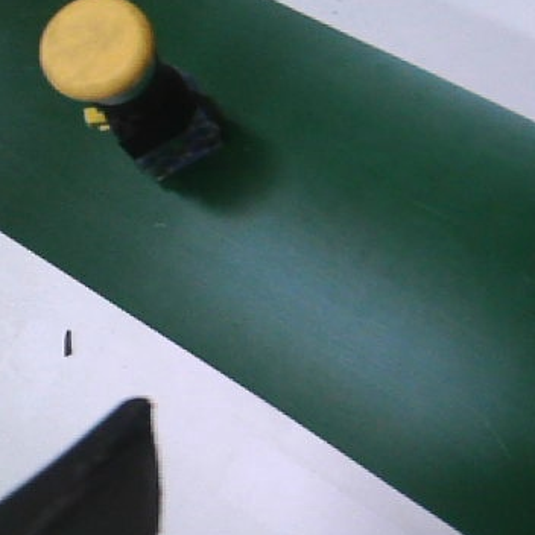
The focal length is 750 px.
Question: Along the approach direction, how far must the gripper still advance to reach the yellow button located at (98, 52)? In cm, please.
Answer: Roughly 14.4 cm.

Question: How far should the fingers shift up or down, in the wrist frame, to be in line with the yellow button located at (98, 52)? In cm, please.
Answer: 4.4 cm up.

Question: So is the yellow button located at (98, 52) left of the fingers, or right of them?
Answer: Left.

